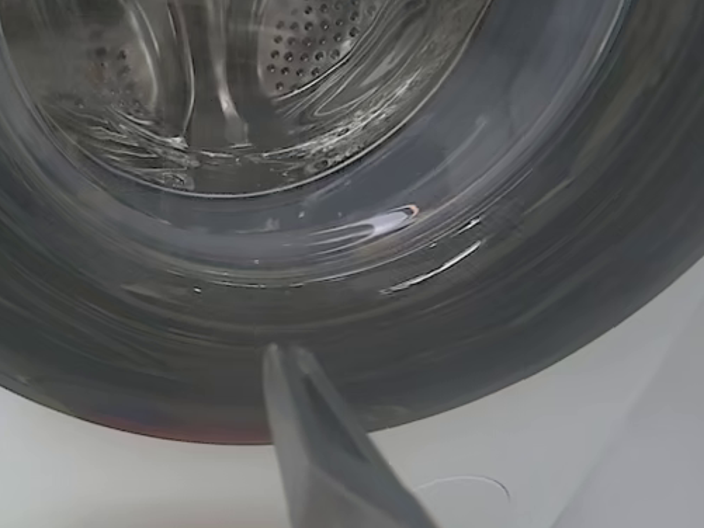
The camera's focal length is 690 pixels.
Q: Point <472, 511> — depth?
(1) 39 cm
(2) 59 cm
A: (2)
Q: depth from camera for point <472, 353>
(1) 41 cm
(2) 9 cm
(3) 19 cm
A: (1)
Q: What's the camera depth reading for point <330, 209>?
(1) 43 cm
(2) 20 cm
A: (1)
